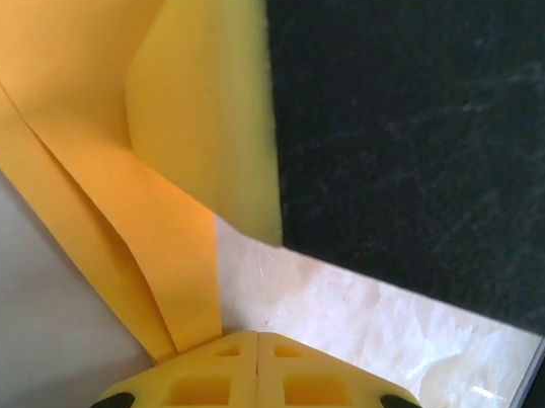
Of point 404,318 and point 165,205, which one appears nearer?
point 165,205

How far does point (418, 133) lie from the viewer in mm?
30

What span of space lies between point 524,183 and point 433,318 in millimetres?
147

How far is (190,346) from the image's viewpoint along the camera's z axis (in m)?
0.081

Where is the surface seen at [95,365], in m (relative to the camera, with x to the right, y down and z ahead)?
(-0.032, 0.030, 0.070)

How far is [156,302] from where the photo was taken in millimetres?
76

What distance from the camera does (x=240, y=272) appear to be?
9.2cm

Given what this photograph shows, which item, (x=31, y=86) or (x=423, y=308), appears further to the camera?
(x=423, y=308)

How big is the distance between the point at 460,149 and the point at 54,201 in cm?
5.9

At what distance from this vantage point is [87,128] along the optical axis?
6.5 centimetres

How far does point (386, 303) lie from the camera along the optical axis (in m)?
0.135

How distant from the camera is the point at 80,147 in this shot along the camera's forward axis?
64mm

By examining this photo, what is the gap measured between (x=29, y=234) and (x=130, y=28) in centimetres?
3.9

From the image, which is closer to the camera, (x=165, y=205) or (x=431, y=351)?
(x=165, y=205)

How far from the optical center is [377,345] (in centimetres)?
13.3

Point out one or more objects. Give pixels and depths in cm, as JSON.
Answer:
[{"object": "paper", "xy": [67, 62], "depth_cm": 6.2}]

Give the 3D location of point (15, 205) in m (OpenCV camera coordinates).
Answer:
(-0.040, 0.000, 0.060)

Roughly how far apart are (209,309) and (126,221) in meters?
0.027
